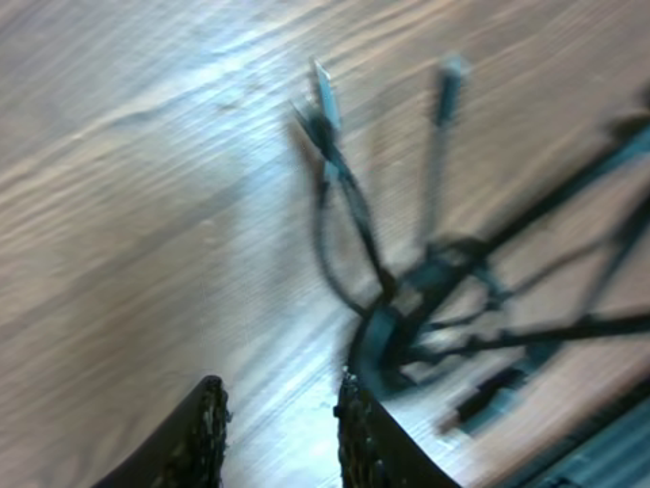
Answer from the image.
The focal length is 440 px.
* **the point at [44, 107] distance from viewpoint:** 23.6 cm
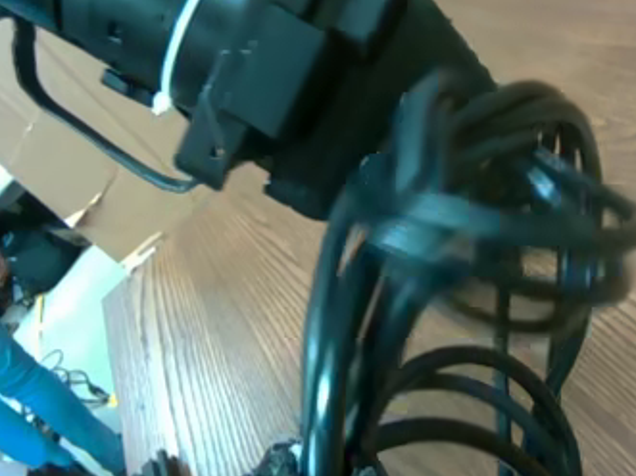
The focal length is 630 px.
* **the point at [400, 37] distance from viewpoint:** 15.7 cm
